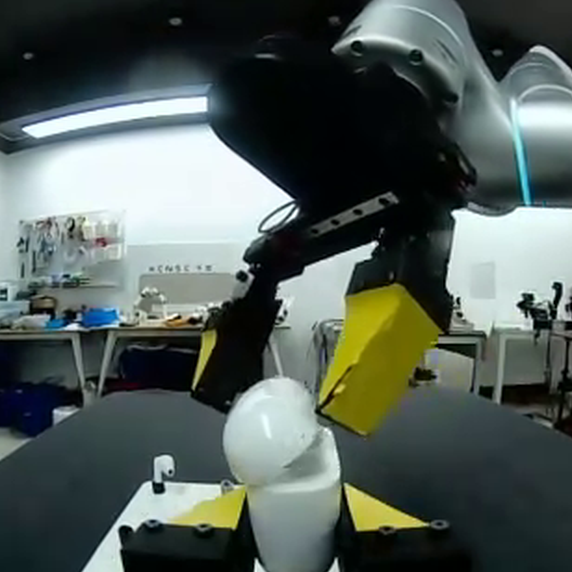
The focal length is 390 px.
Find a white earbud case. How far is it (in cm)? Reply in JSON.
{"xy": [288, 496], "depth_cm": 9.5}
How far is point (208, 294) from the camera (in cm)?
301.9
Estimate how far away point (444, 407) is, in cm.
59.7
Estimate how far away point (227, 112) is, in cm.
15.3
